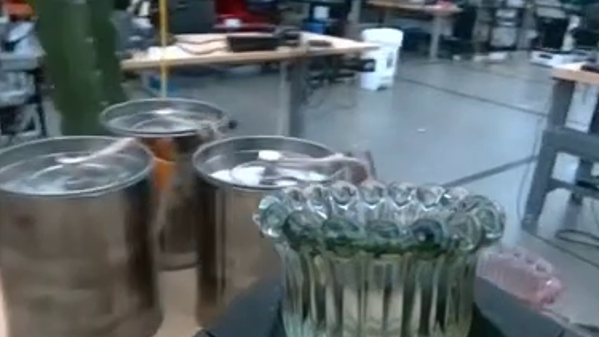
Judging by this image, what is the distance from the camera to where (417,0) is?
236.96 inches

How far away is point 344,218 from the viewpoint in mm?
82

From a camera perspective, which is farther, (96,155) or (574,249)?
(574,249)

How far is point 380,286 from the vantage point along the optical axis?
7.5 cm

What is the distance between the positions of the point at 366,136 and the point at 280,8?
4.268ft

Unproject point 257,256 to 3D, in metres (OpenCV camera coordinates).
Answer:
(-0.019, 0.041, 0.241)

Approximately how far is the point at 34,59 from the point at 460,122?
3505 mm

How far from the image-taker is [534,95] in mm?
5422

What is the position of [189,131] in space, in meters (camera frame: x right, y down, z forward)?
(-0.063, -0.021, 0.302)

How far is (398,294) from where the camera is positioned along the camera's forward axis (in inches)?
2.95

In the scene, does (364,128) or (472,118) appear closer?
(364,128)

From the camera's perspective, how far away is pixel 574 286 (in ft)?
7.16

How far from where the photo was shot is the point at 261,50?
272.5cm

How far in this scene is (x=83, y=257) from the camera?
8.80 inches

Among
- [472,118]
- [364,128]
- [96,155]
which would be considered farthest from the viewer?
[472,118]

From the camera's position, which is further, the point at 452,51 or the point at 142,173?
the point at 452,51

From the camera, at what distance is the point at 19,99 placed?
87.87 inches

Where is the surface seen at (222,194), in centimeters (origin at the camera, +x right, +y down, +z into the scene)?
(-3.5, 1.2, 23.5)

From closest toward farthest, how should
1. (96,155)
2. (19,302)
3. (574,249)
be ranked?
(19,302) < (96,155) < (574,249)

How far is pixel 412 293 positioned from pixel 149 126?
0.26 metres

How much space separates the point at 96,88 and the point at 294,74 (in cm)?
275.1

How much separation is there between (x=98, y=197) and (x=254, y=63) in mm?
2436

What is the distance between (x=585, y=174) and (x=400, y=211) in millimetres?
3137
